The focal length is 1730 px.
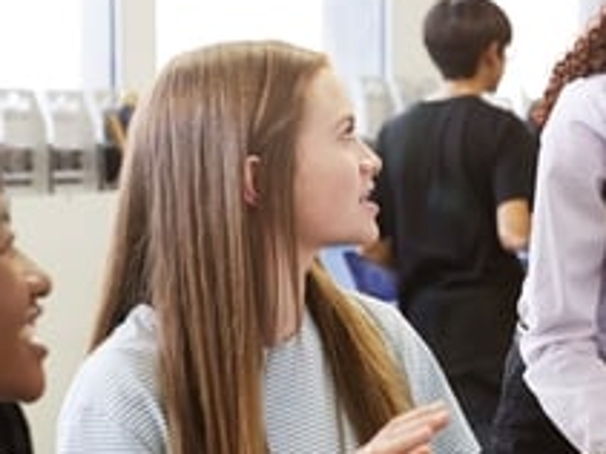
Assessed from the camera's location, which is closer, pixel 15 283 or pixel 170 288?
pixel 15 283

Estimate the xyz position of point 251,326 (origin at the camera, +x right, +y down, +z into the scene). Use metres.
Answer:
(-0.05, 0.09, 1.63)

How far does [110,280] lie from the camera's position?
5.59ft

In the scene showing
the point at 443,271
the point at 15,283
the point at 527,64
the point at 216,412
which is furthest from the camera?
the point at 527,64

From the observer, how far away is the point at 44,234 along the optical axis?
3822 mm

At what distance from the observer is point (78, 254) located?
12.9 feet

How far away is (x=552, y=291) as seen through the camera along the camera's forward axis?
2.05m

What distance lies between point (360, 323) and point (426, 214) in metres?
1.98

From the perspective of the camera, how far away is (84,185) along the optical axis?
156 inches

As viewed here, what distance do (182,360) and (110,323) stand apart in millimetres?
134

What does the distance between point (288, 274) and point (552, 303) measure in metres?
0.46

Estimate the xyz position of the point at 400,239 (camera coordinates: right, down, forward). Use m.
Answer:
(0.22, 0.03, 3.83)

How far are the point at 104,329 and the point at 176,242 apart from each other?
14cm

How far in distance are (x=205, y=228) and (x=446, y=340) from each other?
84.7 inches

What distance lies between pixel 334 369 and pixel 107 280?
0.24 metres

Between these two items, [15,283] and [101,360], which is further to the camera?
[101,360]

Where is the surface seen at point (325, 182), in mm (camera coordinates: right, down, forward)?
(23, -44, 1712)

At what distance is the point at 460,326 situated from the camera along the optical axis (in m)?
3.75

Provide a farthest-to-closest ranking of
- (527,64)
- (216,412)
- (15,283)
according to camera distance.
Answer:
(527,64) → (216,412) → (15,283)

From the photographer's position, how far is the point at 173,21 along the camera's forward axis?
4438mm

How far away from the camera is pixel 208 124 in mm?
1651

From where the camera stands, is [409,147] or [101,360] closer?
[101,360]

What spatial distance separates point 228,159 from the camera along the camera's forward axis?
164cm
